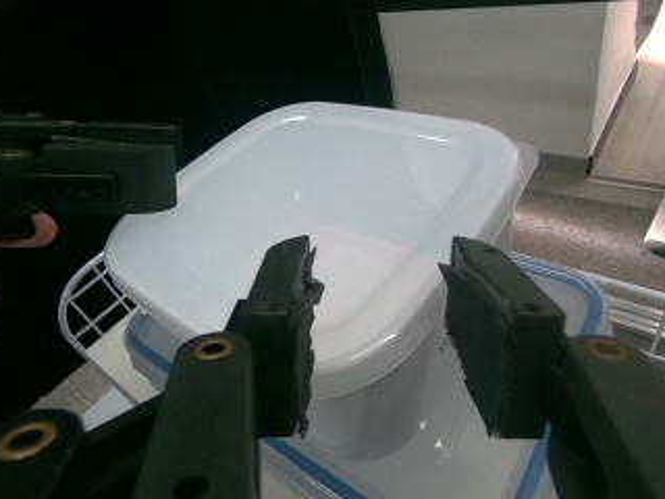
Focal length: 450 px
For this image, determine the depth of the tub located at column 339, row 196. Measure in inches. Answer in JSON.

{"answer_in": 6.1}

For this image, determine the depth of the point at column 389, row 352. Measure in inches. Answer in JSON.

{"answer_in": 4.2}

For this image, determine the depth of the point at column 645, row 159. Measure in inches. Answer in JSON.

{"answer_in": 60.9}

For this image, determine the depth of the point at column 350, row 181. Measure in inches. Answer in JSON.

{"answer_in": 6.2}

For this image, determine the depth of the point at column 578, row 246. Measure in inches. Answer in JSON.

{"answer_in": 53.1}

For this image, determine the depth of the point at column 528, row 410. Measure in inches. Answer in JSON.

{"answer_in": 2.9}

